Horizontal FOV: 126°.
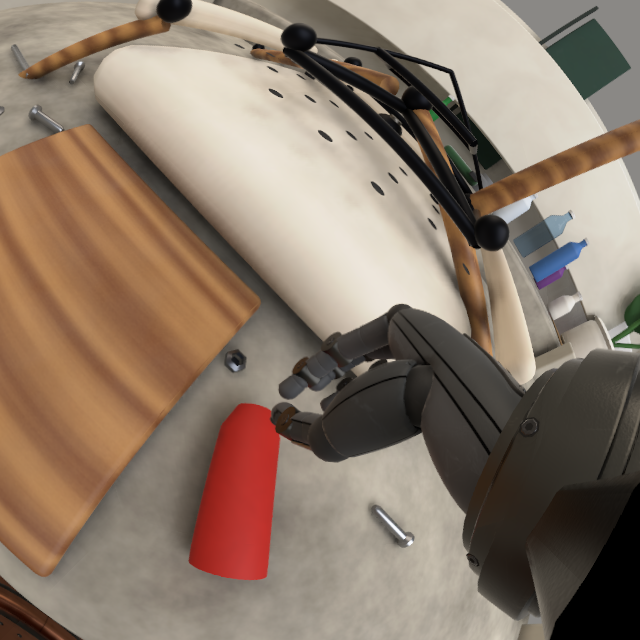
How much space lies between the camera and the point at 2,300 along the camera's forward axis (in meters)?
0.122

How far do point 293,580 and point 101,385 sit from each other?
8.99 inches

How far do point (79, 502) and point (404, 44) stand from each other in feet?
5.783

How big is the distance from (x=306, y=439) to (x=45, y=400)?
7.05 inches

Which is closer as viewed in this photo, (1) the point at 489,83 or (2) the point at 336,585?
(2) the point at 336,585

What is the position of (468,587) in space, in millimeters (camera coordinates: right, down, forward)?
(252, 454, 295)

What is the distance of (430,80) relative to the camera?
1201mm

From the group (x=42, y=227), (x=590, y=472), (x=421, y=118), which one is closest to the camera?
(x=590, y=472)

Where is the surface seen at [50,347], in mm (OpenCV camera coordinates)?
(-190, 19, 142)

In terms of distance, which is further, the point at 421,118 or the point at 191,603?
the point at 421,118

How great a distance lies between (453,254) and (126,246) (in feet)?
1.380

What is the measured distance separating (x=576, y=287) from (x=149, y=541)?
196.0cm

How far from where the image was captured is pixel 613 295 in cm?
108.9

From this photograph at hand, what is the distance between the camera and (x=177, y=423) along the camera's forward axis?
0.200 metres

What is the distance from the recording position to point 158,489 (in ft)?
0.544

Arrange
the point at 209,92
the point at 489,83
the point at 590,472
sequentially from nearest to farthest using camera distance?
the point at 590,472 < the point at 209,92 < the point at 489,83

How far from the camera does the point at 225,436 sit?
0.621 ft

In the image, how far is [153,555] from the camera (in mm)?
136

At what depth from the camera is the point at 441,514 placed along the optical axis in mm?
335

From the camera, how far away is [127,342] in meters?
0.185

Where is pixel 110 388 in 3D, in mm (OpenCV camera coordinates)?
(-147, 48, 163)

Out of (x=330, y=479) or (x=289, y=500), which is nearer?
(x=289, y=500)

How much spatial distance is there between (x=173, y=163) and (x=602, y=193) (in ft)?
5.855
